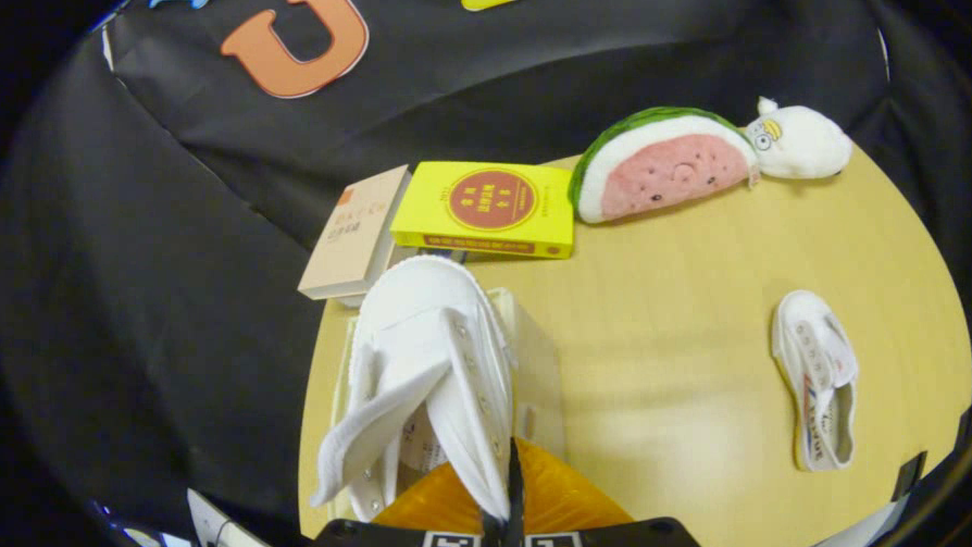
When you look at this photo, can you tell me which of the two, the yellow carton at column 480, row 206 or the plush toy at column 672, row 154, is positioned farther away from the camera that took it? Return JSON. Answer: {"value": "yellow carton"}
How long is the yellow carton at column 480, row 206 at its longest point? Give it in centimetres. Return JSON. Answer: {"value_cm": 26.4}
